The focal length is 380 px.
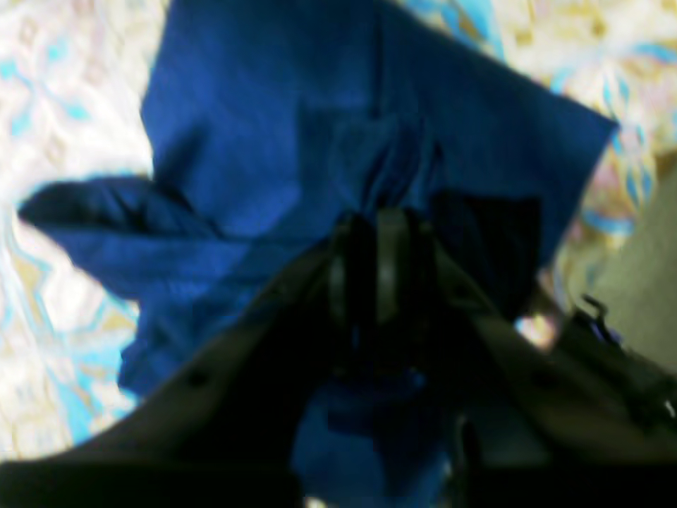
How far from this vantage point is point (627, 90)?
6.65 inches

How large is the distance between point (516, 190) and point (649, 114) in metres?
0.080

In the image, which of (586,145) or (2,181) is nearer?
(586,145)

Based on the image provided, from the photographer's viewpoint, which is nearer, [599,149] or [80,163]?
[599,149]

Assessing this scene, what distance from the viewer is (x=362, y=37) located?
0.168 metres

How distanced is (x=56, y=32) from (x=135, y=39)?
0.140 ft

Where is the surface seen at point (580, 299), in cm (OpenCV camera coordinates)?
(12.2, 2.3, 18.0)

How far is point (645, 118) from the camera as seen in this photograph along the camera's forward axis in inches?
6.63

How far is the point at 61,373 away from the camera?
220 mm

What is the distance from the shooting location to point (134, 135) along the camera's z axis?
0.210 m

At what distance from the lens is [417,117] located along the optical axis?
0.547 ft

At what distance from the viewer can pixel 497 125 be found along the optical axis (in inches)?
6.44

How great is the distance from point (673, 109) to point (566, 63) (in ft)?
0.184

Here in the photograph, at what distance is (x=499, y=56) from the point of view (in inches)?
6.83

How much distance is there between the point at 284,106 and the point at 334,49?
3.3 centimetres

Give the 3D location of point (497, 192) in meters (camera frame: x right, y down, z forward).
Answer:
(0.071, -0.027, 0.163)

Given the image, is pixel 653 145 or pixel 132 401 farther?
pixel 132 401

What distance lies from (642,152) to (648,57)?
4.4 cm

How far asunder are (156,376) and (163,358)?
0.51 inches

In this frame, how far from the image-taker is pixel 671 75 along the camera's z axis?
0.165 m

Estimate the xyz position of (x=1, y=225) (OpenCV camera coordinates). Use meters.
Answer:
(-0.176, -0.015, 0.220)
